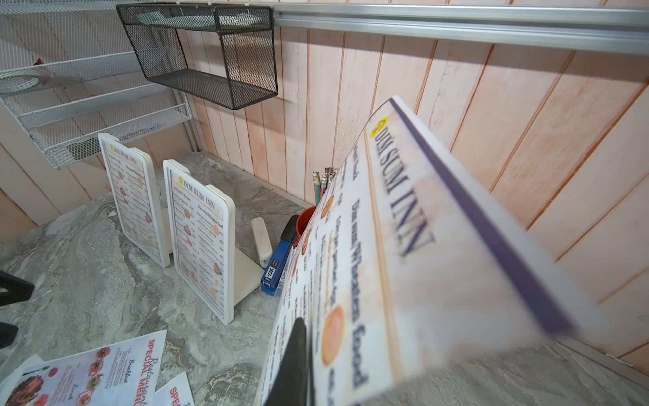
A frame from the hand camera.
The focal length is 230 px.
How much distance separates the camera from pixel column 233, row 117?
(A) 667 millimetres (B) 1108 millimetres
A
Pixel column 496, row 384 is how far from the camera?
(A) 147 millimetres (B) 68 millimetres (C) 319 millimetres (D) 692 millimetres
C
Guess how far pixel column 262, row 147 is from the lens.
(A) 374 millimetres (B) 646 millimetres
B
